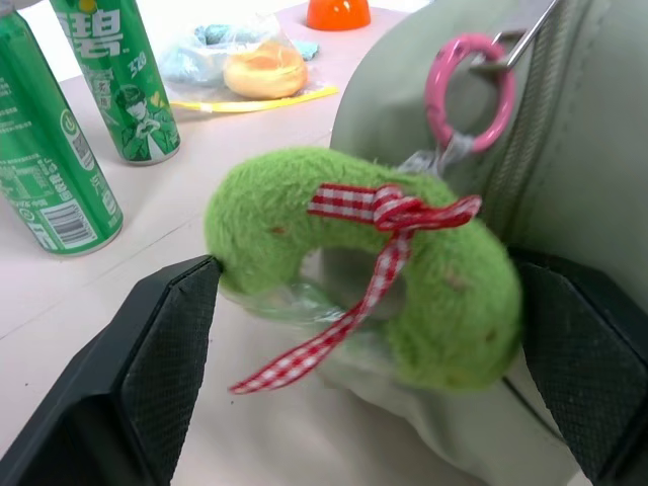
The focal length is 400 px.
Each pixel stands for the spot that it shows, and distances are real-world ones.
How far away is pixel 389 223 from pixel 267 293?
42 millimetres

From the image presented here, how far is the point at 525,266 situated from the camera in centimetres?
8.4

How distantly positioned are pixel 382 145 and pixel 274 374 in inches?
2.65

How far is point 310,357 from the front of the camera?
9.8 centimetres

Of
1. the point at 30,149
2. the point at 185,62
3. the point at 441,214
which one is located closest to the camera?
the point at 441,214

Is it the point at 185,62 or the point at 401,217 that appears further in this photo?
the point at 185,62

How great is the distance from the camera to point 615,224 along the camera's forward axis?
0.251ft

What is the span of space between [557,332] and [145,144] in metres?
0.332

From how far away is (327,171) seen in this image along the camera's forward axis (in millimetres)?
86

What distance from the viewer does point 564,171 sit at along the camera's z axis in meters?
0.081

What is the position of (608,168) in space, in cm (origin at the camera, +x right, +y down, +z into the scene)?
(5.4, -1.4, 7.5)

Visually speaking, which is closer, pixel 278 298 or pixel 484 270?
pixel 484 270

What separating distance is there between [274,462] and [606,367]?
14.3cm

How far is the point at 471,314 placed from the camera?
80 millimetres

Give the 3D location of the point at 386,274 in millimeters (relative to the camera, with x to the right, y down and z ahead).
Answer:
(12, 6, 81)

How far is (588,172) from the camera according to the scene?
0.078 m

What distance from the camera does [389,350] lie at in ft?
0.306

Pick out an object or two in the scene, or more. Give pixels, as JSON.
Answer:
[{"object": "green plush keychain", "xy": [363, 268]}]
